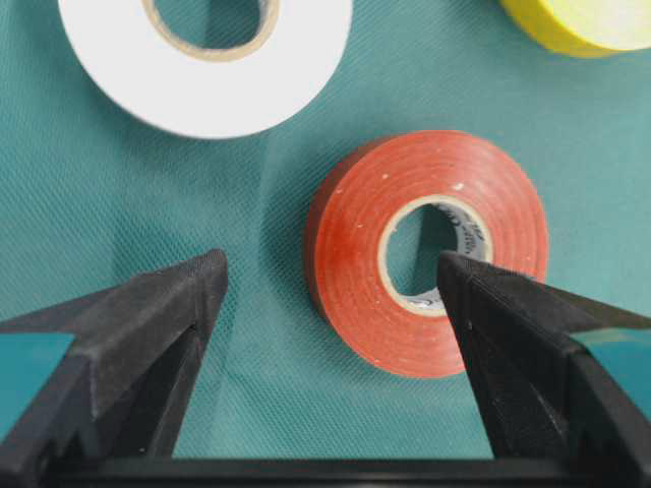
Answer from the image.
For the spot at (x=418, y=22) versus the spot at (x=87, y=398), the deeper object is the spot at (x=418, y=22).
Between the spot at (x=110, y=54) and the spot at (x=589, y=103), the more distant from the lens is the spot at (x=589, y=103).
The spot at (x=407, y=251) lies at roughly 20.8 cm from the camera.
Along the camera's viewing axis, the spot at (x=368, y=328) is 18.8 cm out.
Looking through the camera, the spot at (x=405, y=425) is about 21.4 cm away.
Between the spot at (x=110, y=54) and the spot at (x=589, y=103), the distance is 15.6 cm.
